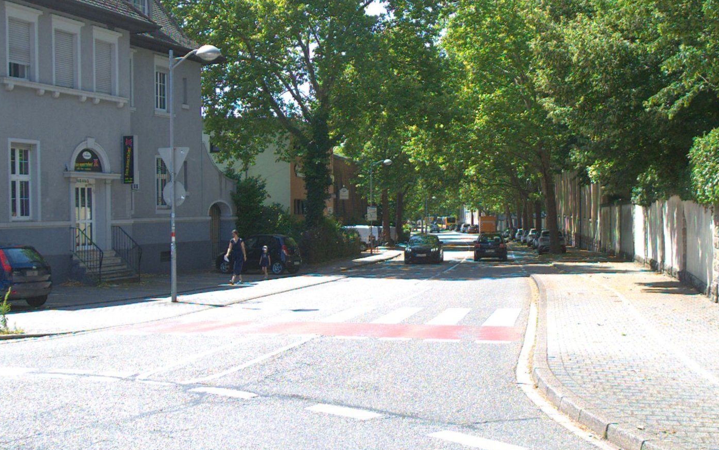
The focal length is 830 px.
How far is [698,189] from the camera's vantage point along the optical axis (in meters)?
17.5

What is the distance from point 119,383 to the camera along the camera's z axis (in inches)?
347

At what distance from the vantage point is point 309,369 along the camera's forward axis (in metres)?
9.55

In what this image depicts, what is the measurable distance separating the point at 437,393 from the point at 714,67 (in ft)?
27.9

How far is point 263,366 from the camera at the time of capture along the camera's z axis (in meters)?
9.78

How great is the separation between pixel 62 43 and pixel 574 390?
2264cm

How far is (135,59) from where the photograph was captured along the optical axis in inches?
1228

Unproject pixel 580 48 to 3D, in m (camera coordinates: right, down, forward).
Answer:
(5.04, -3.84, 19.17)

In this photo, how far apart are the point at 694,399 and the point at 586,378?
112 centimetres

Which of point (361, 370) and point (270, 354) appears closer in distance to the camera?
point (361, 370)

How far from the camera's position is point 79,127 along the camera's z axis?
86.4 feet

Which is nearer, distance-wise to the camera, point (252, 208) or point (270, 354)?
point (270, 354)

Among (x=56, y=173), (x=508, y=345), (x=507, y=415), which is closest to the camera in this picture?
(x=507, y=415)

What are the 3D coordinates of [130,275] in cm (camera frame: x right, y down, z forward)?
(-759, 161, 2727)

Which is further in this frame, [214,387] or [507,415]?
[214,387]

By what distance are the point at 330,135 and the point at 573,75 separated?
2613cm

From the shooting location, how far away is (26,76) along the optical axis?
2487 cm

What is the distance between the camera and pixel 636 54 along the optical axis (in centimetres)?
1885

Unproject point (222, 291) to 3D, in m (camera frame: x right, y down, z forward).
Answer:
(-3.93, 1.82, 23.59)

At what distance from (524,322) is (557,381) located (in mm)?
6229

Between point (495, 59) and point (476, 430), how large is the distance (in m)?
38.3

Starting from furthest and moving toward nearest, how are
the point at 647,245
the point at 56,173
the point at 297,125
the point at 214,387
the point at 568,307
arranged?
the point at 297,125
the point at 647,245
the point at 56,173
the point at 568,307
the point at 214,387

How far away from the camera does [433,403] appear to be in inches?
297
